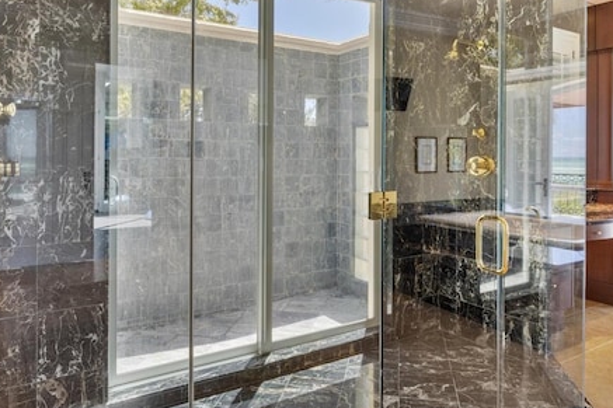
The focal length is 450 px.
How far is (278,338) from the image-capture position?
3.22m

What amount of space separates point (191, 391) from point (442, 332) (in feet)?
5.87

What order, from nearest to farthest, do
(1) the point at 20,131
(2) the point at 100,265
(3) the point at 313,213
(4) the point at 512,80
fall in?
(1) the point at 20,131 < (2) the point at 100,265 < (4) the point at 512,80 < (3) the point at 313,213

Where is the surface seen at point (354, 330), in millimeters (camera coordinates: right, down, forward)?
(341, 905, 3398)

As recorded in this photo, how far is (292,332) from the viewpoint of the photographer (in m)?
3.28

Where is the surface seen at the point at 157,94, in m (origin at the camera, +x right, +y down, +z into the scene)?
(-0.87, -0.64, 2.59)

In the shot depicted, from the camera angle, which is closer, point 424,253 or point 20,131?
point 20,131

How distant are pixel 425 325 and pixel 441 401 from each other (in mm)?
712

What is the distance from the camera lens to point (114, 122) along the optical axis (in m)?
2.31

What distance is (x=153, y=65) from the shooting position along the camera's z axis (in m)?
2.57

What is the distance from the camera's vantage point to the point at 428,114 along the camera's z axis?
3089 millimetres

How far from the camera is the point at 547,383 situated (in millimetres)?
2646

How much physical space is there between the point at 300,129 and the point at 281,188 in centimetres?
45

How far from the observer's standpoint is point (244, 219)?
3.21m

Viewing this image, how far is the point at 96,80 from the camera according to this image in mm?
2104

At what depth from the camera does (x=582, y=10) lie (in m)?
2.72

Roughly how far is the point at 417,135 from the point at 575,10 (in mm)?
1186

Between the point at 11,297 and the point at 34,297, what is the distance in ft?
0.30

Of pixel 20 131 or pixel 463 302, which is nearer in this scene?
pixel 20 131

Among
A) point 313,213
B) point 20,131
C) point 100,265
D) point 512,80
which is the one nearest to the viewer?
point 20,131

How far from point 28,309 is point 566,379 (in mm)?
2747

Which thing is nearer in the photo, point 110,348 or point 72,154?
point 72,154

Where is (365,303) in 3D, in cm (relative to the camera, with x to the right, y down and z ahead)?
(43, 73, 346)
